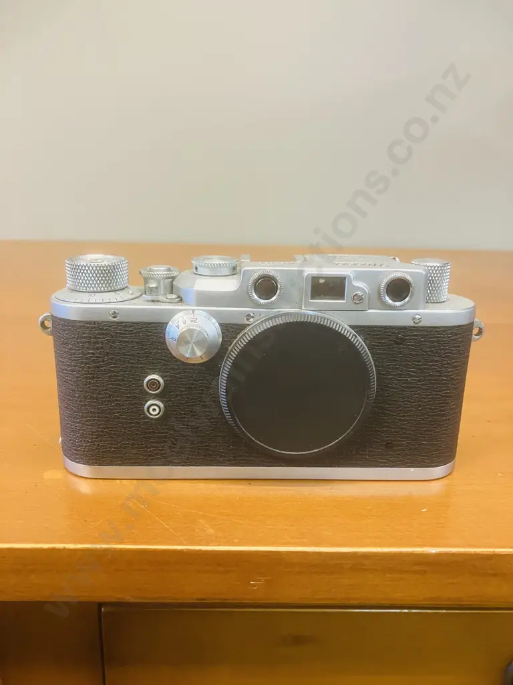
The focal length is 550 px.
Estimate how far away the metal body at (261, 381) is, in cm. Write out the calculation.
Edge pixels: (38, 324), (484, 326)
Physical span ≈ 14.4 cm
Apparent span = √((484 - 38)² + (326 - 324)²) = 446 px
Distance from the camera = focal length · physical span / apparent span = 550 · 14.4 / 446 = 17.8 cm
